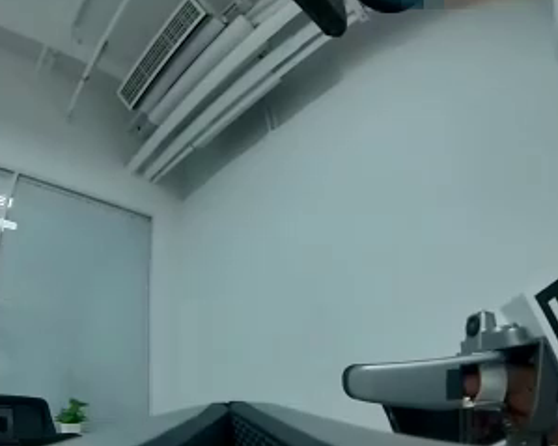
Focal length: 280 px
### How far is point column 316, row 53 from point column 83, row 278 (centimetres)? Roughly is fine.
Measured in 3D, the distance from point column 316, row 53 to point column 83, row 278 is 243 centimetres.

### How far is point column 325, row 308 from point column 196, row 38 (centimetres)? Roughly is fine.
Measured in 3D, the distance from point column 325, row 308 to point column 196, row 38 is 181 centimetres.

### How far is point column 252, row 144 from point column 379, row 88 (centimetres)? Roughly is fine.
Measured in 3D, the distance from point column 252, row 144 to point column 379, row 88 is 100 centimetres.

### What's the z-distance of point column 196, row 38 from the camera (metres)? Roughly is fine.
Point column 196, row 38 lies at roughly 1.65 metres from the camera.

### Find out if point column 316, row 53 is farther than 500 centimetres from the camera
no

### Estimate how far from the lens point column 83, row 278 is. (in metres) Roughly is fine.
Measured from the camera, point column 83, row 278 is 1.57 metres away.

